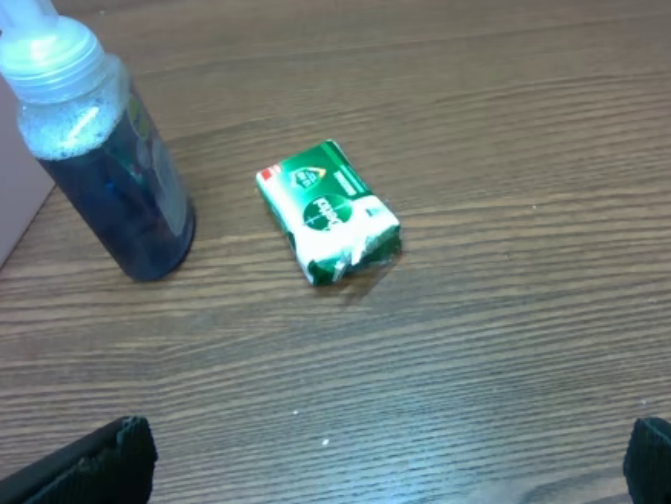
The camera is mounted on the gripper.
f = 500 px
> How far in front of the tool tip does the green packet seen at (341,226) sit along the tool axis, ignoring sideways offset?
Roughly 177 mm ahead of the tips.
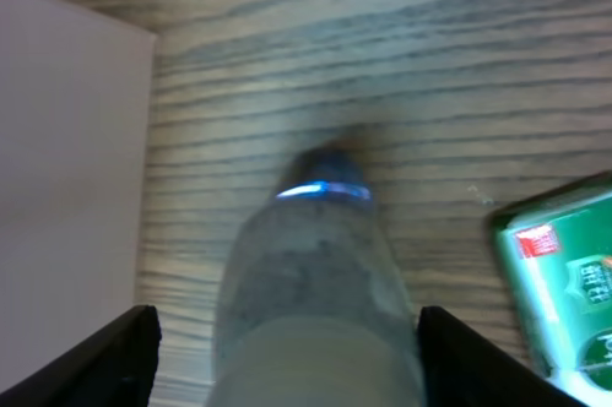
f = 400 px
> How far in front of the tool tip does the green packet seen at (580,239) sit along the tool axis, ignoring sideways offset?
Roughly 52 mm ahead of the tips.
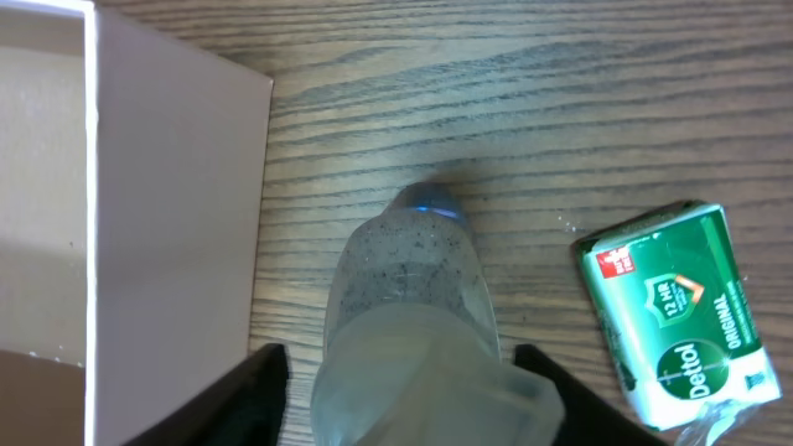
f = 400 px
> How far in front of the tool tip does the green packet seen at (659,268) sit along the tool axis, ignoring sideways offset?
Roughly 70 mm ahead of the tips.
